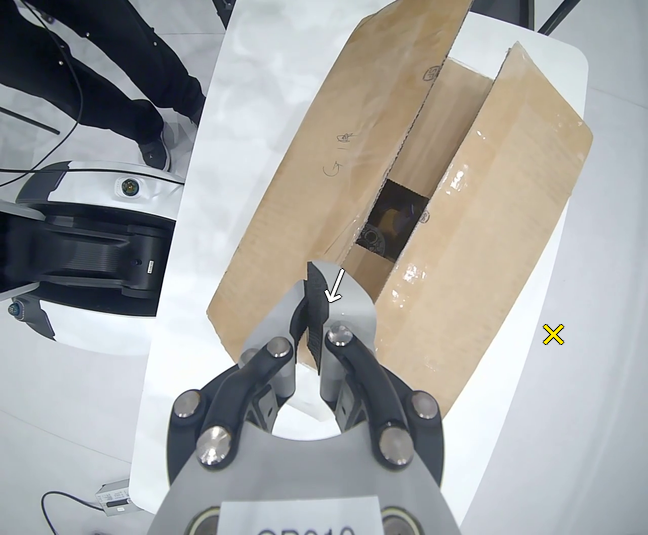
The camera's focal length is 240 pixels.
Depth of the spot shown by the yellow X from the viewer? 92.3 cm.
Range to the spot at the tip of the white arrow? 9.3 cm.
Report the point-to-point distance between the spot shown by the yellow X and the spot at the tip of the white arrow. 130.1 cm.
